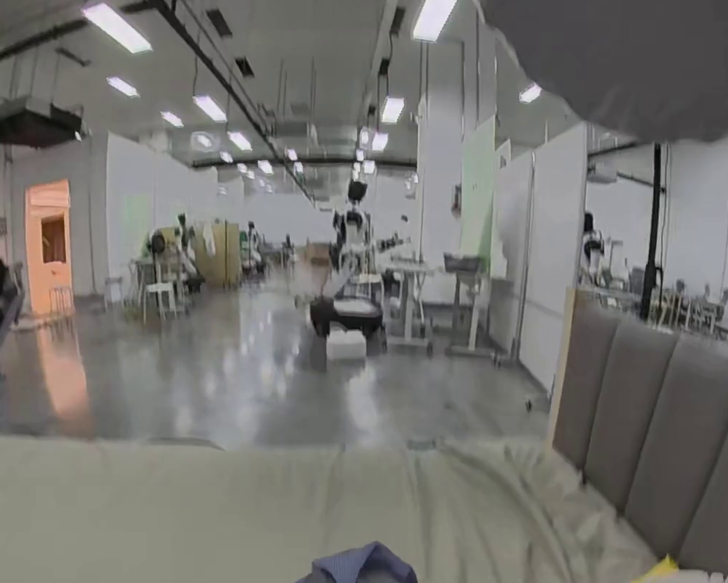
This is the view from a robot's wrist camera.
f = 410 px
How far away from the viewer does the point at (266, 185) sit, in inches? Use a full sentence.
From where the picture was taken, the point at (266, 185) is about 281.2 in away.
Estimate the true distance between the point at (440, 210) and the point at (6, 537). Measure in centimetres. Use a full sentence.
The point at (440, 210) and the point at (6, 537) are 572.4 cm apart.
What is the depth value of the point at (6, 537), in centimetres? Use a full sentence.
The depth of the point at (6, 537) is 45.1 cm.
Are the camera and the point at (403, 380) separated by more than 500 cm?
no
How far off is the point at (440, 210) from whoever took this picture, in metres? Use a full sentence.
Measured from the camera, the point at (440, 210) is 5.695 m away.
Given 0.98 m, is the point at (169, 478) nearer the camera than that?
yes
